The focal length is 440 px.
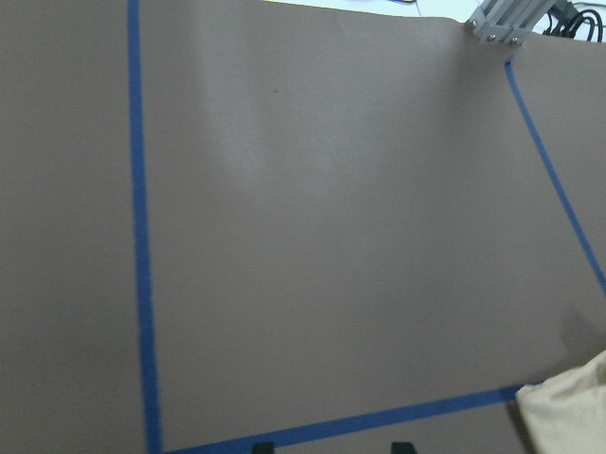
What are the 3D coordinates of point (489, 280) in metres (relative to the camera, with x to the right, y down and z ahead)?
(0.158, 0.043, 0.376)

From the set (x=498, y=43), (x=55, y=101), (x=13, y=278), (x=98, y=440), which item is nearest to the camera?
(x=98, y=440)

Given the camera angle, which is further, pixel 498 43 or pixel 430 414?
pixel 498 43

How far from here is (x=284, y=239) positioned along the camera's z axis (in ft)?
1.129

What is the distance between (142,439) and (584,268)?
39.7cm

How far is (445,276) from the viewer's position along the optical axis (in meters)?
0.367

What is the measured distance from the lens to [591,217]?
44.0 cm

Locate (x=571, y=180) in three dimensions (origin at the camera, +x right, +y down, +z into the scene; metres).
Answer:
(0.278, -0.051, 0.455)

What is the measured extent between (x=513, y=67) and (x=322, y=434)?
0.453 m

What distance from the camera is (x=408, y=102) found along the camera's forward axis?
44.1cm

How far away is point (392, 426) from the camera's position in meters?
0.304

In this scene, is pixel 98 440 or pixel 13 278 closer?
pixel 98 440

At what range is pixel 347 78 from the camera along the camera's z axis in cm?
43.4

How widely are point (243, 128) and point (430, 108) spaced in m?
0.195

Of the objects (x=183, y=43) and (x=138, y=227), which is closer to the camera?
(x=138, y=227)

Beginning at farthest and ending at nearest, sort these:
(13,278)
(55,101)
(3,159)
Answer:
1. (55,101)
2. (3,159)
3. (13,278)

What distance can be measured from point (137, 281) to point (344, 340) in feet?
0.498

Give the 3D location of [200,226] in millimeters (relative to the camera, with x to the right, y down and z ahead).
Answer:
(-78, -2, 331)

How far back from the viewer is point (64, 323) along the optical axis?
0.920ft

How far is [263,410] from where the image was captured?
28.8 centimetres

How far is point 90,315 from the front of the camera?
0.286 metres

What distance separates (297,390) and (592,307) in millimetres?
280

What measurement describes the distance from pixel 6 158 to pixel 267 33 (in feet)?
0.837
